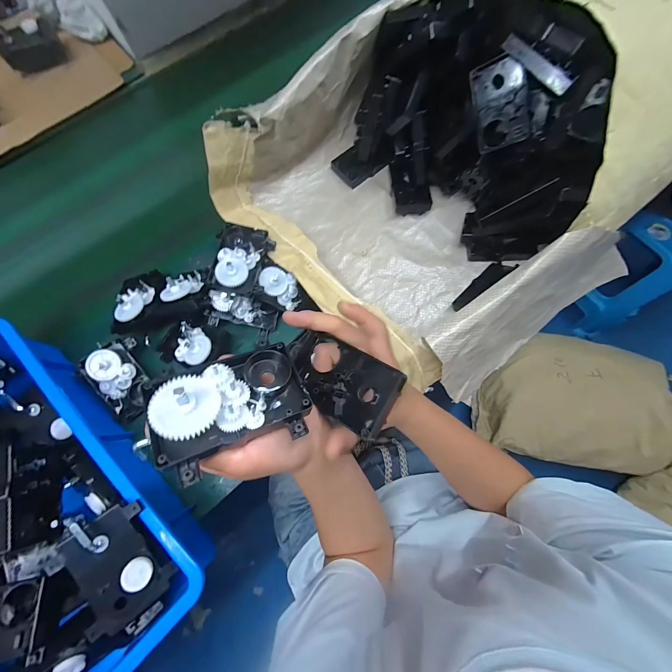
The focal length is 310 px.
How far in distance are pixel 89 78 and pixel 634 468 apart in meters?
1.739

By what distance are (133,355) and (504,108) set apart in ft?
2.030

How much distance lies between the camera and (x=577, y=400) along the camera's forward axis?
95.1 cm

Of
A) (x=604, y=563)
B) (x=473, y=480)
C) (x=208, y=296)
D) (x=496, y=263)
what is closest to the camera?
(x=604, y=563)

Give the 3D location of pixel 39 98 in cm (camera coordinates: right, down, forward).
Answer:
(-58.7, -47.0, 60.5)

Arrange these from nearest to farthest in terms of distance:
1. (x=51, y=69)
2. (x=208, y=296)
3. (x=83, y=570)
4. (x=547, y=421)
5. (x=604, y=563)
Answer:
(x=604, y=563) < (x=83, y=570) < (x=208, y=296) < (x=51, y=69) < (x=547, y=421)

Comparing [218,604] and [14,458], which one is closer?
[14,458]

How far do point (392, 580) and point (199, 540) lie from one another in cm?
24.8

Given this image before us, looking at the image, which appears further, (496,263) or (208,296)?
(496,263)

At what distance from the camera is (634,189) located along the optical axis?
35.7cm

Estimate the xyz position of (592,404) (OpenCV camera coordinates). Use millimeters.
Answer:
(797, 214, 948)

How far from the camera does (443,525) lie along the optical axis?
1.316 feet

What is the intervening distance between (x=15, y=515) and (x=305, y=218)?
0.507 meters

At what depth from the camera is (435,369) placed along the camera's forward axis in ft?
1.310

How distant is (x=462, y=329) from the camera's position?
13.64 inches

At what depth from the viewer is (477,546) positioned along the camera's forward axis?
1.099 feet

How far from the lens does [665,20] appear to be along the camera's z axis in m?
0.317

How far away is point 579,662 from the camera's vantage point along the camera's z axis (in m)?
0.164

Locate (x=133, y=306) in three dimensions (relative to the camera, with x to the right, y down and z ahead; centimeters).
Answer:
(-28.7, -4.2, 43.3)

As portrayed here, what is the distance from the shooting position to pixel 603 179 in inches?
12.87

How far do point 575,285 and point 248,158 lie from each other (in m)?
0.510

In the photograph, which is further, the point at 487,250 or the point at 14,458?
the point at 487,250

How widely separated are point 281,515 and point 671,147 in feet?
2.324
